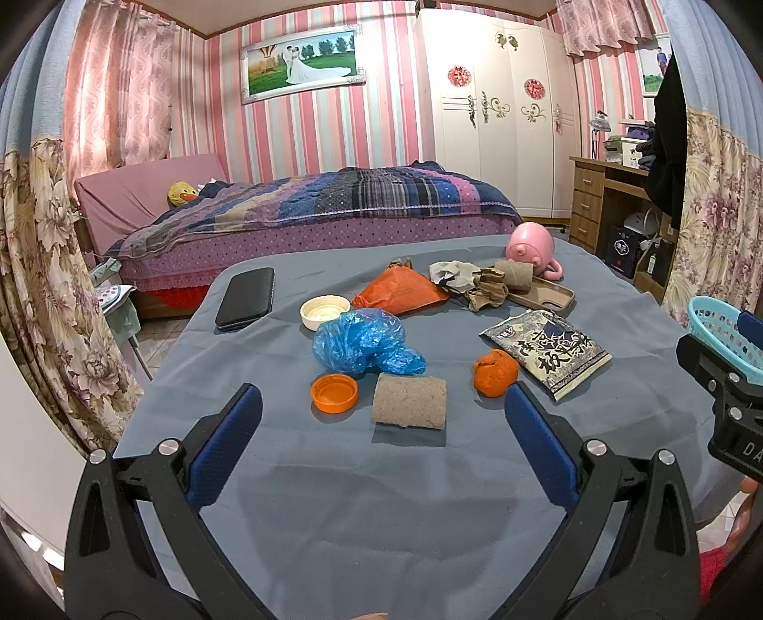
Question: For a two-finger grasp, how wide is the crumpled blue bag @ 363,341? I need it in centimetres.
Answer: Approximately 5.8 cm.

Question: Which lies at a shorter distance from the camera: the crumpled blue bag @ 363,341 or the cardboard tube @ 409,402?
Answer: The cardboard tube, I think.

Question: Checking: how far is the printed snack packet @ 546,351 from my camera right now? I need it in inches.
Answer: Depth: 9.7 in.

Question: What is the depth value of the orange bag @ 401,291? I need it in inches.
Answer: Close to 13.9 in.

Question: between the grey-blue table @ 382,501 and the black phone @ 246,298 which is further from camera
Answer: The black phone is deeper.

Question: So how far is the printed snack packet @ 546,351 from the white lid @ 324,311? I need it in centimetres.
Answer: Roughly 25.2 cm.

